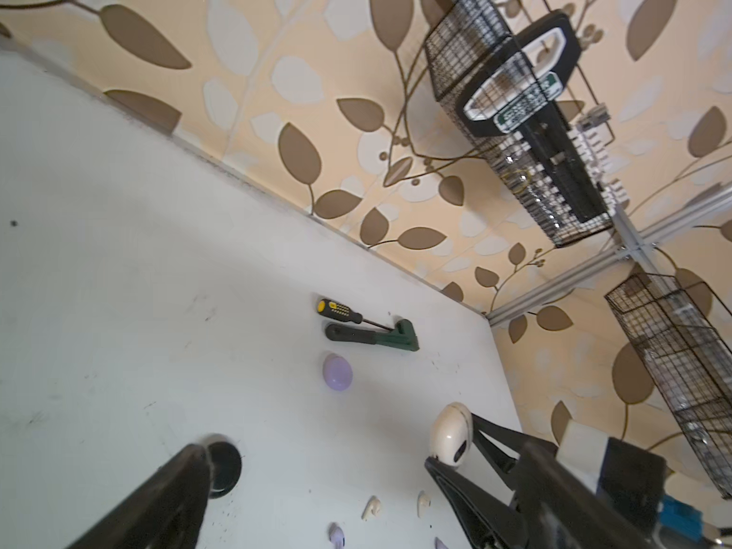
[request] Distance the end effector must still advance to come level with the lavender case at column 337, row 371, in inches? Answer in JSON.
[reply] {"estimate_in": 12.4}
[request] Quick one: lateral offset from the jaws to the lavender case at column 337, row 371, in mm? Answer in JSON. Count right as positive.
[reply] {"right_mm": -37}
